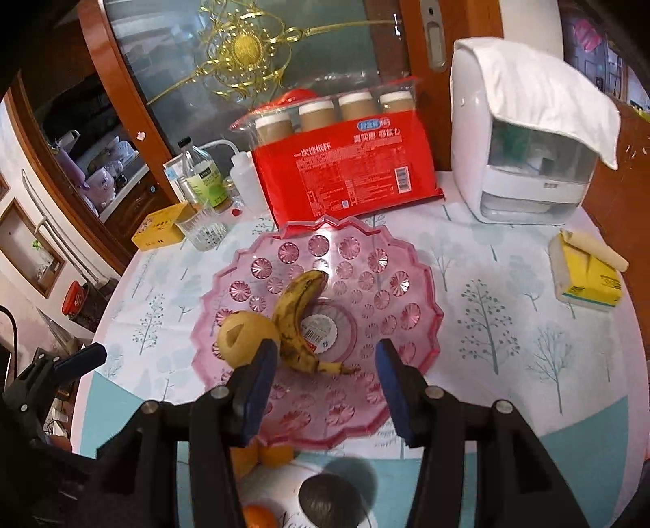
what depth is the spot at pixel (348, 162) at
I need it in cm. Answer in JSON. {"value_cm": 33.6}
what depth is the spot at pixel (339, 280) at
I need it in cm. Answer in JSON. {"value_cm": 33.0}
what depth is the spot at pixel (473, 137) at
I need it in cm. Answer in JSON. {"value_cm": 26.2}
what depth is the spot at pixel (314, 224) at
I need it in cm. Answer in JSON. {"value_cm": 32.8}
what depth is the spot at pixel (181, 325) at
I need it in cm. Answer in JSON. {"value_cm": 36.2}
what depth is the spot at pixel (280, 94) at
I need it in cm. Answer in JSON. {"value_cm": 39.7}
